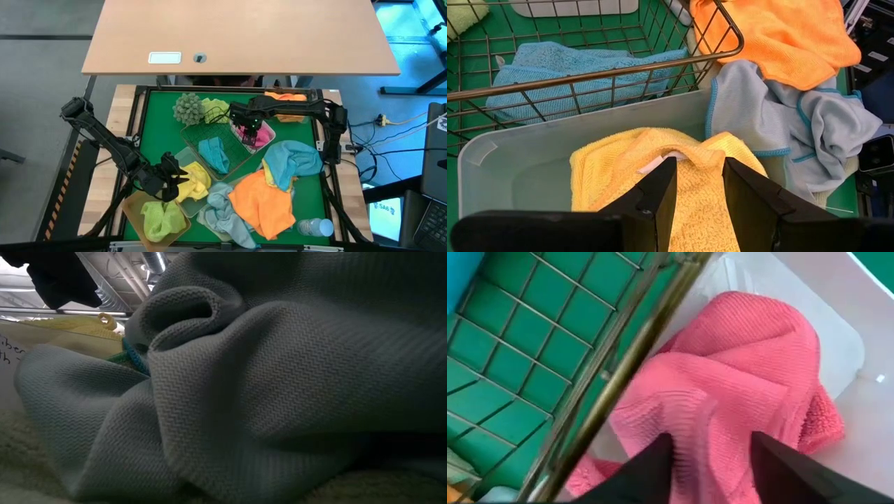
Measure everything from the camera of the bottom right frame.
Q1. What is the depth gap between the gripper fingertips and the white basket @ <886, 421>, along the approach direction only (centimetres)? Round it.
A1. That'd be 4 cm.

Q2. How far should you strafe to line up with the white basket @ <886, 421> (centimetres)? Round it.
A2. Maybe 10 cm right.

